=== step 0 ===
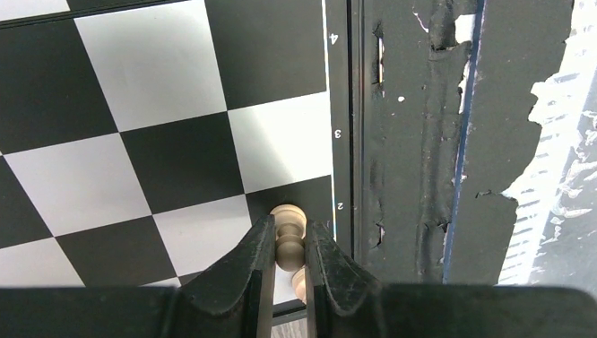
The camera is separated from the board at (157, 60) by twelve centimetres.
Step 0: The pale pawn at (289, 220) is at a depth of fifteen centimetres.
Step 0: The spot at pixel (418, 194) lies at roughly twenty centimetres from the camera.
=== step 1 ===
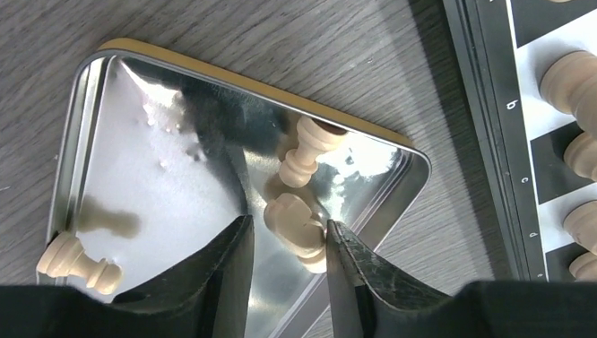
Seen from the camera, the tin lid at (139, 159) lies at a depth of thirteen centimetres.
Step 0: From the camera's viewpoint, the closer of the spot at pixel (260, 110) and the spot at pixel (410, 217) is the spot at pixel (260, 110).
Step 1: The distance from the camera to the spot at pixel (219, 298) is seven centimetres.
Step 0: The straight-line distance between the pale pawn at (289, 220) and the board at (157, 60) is seven centimetres.
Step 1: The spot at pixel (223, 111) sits thirteen centimetres from the camera.
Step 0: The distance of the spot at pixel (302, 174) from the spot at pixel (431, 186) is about eight centimetres.
